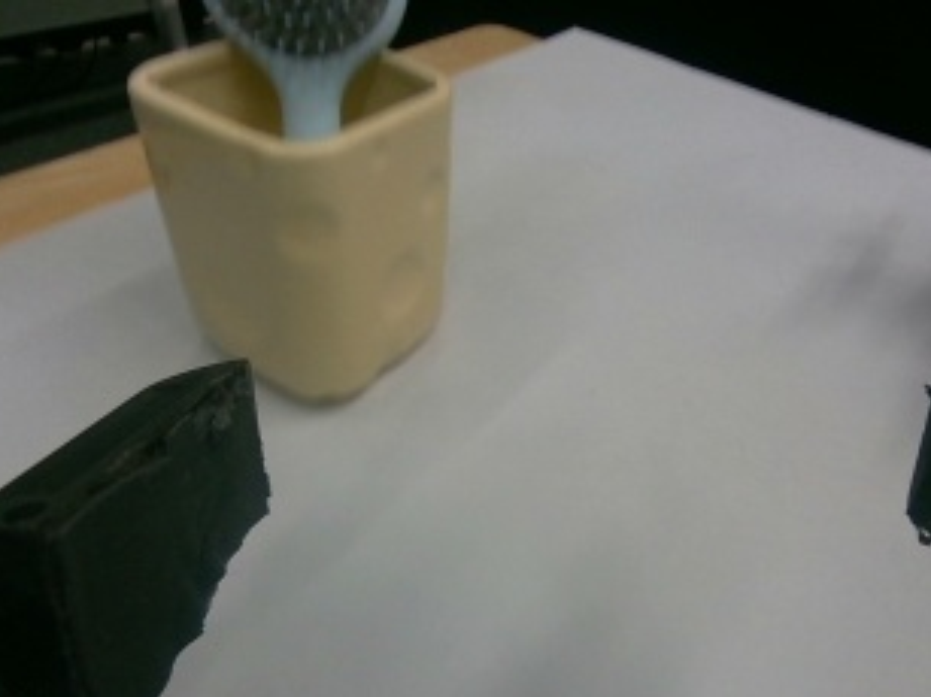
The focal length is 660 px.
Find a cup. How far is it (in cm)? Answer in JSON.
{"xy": [292, 213], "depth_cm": 19.6}
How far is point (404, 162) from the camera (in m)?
0.217
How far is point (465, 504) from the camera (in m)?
0.240
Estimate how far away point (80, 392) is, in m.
0.253
